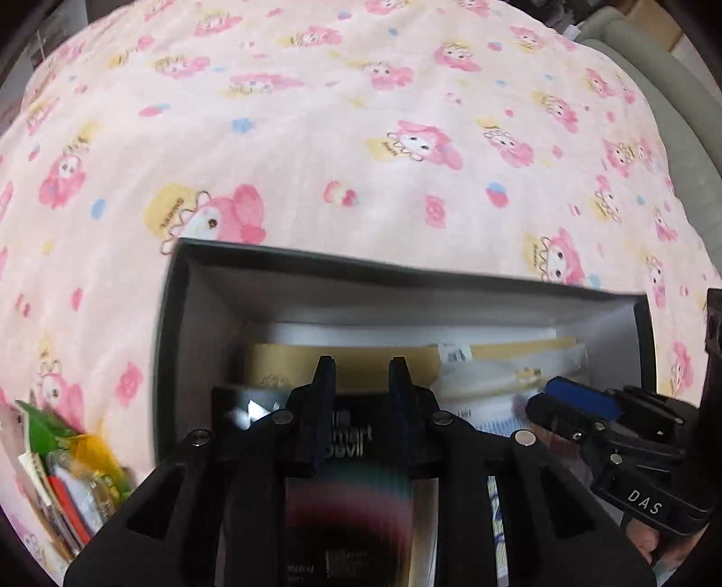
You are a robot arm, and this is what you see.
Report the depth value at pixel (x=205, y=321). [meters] The camera is 0.100 m from pixel (x=205, y=321).
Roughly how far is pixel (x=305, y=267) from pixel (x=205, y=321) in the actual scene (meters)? Around 0.050 m.
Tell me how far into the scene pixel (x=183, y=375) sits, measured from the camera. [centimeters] Somewhere near 7.7 cm.
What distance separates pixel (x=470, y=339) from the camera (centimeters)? I'd say 17.8 cm.
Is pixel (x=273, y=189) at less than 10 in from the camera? Yep.
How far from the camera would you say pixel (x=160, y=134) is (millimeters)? I'd say 163 mm.
